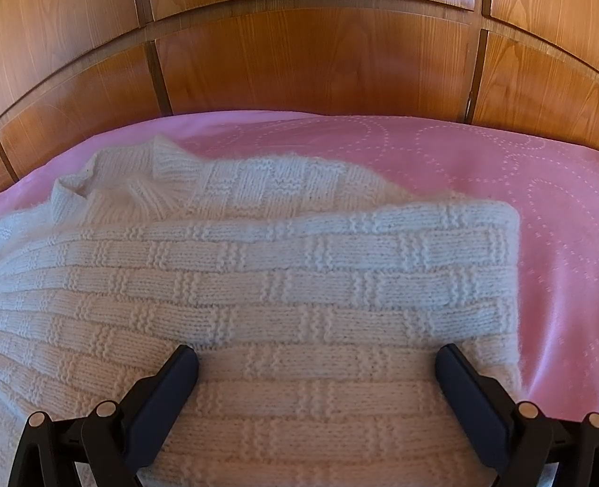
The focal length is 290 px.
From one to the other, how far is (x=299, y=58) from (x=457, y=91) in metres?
0.21

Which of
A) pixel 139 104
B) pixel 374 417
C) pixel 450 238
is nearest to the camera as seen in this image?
pixel 374 417

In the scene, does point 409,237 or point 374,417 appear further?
point 409,237

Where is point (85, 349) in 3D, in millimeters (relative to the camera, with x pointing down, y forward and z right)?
(51, 114, -113)

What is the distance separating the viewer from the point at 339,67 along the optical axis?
309 millimetres

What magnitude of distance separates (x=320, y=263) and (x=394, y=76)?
0.31 meters

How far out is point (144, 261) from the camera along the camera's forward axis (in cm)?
13.8

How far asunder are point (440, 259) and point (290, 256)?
0.07m

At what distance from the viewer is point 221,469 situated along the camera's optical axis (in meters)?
0.08

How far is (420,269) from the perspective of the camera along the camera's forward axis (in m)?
0.12

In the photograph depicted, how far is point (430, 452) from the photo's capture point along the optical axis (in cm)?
7.7

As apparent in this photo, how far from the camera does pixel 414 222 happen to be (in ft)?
0.41

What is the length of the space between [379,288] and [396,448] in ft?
0.21

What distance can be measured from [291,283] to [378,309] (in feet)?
0.13

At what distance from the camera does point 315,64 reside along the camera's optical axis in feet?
1.01

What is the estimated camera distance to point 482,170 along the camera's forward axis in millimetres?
219

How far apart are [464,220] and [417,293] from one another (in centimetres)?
4.2

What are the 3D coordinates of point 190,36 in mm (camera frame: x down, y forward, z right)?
(-249, 264, -131)

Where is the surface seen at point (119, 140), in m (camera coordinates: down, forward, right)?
(-0.133, 0.298, -0.223)

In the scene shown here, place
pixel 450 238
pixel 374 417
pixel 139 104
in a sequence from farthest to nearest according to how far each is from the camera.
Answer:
1. pixel 139 104
2. pixel 450 238
3. pixel 374 417

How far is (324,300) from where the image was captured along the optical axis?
0.12 metres

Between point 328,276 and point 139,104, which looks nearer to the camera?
point 328,276
